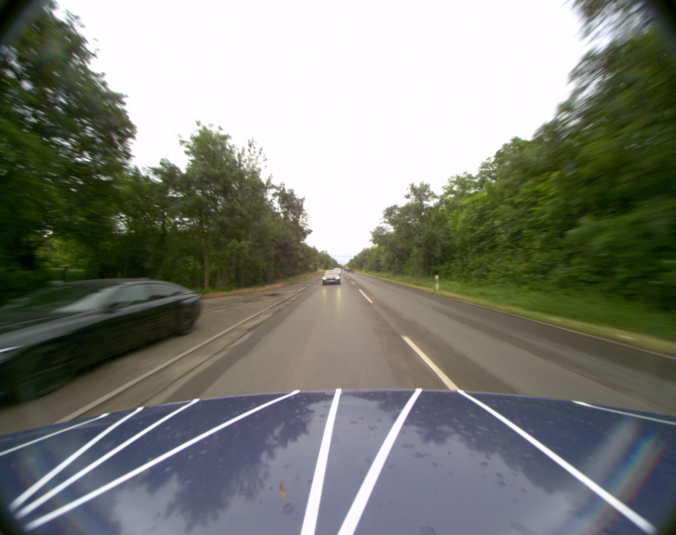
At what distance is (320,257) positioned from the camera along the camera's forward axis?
66482mm

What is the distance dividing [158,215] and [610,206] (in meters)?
24.8

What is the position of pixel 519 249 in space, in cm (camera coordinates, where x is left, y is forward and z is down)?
(-1071, 1413, -122)

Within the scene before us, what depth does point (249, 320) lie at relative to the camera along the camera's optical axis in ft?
26.4

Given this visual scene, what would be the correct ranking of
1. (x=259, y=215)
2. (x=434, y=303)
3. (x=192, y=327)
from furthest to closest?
(x=259, y=215) > (x=434, y=303) > (x=192, y=327)

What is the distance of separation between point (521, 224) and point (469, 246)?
21.4 feet

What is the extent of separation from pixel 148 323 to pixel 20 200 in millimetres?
10074

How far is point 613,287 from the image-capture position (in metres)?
8.17

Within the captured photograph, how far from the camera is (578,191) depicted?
31.7 feet

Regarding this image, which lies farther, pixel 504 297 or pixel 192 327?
pixel 504 297

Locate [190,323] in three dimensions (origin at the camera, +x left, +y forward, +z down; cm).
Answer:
(378, 602, 134)

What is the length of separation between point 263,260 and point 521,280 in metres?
17.1

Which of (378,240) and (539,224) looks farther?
(378,240)

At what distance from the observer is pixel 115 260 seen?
769 inches

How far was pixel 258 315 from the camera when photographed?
29.2 feet

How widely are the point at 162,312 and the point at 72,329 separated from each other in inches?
63.7

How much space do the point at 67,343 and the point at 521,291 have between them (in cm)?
1509

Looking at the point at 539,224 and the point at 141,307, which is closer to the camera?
the point at 141,307

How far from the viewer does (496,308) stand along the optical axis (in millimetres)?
9525

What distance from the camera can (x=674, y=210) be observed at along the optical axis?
5312mm

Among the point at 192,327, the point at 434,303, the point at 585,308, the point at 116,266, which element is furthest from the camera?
the point at 116,266

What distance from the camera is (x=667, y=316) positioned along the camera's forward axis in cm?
671

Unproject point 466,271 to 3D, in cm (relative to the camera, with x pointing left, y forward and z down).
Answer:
(-963, 1790, 8)
